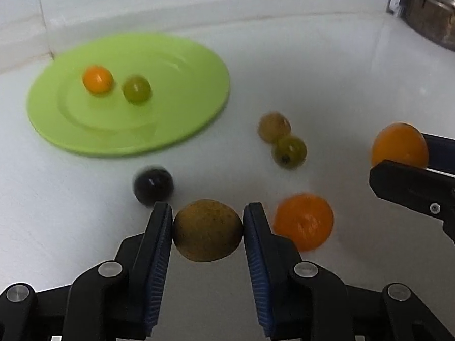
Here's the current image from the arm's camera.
What's the grasp width for the small brown speckled fruit at (206, 233)? Use centimeters. Just the number. 2.6
I'm trying to tell which is farther from the camera, the lime-green plate or the small brown speckled fruit at (206, 233). lime-green plate
